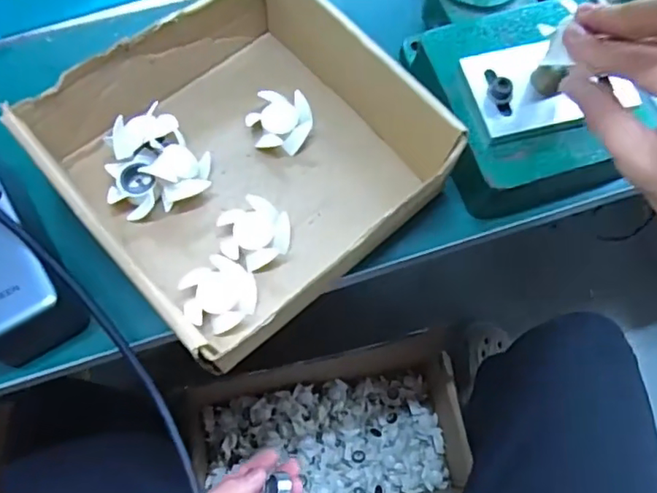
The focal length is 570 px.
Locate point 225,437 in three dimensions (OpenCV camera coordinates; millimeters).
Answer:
(-169, 315, 944)

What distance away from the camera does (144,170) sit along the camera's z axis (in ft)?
1.16

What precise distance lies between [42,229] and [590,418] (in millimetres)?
465

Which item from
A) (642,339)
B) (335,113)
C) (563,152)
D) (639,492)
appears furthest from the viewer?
(642,339)

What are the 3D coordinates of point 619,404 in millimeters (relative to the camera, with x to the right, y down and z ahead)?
(264, 143, 519)

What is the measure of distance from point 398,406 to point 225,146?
2.403 feet

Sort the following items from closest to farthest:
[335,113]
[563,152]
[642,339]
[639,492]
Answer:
[563,152] < [335,113] < [639,492] < [642,339]

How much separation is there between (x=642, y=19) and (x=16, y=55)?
413 millimetres

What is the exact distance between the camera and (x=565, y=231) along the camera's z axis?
118.4cm

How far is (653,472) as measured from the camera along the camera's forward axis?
497 mm

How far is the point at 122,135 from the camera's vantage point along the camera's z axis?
1.174 feet

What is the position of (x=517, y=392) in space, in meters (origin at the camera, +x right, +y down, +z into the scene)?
(0.171, 0.132, 0.517)

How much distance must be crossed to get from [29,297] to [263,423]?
683mm

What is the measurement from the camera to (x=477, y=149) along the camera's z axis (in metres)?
0.36

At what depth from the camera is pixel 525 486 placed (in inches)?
18.22

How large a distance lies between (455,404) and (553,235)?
1.589ft

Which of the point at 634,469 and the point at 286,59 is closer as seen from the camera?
the point at 286,59

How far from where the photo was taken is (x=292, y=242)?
1.220 ft

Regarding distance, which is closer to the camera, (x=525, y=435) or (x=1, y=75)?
(x=1, y=75)

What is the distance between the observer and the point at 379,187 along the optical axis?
0.39m

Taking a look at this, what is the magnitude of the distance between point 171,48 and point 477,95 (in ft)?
0.66

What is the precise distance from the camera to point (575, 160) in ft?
1.15

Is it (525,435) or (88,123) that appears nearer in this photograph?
(88,123)
